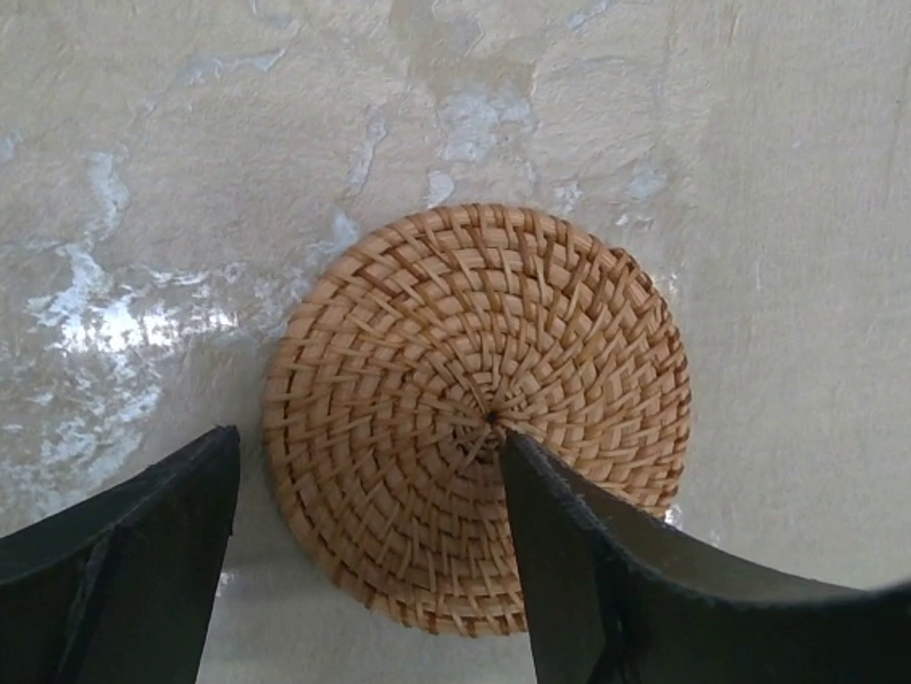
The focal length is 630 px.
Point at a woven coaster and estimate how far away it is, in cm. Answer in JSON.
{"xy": [471, 323], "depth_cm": 15.2}
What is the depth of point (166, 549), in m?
0.099
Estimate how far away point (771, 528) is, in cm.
17.0
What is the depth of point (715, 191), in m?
0.161
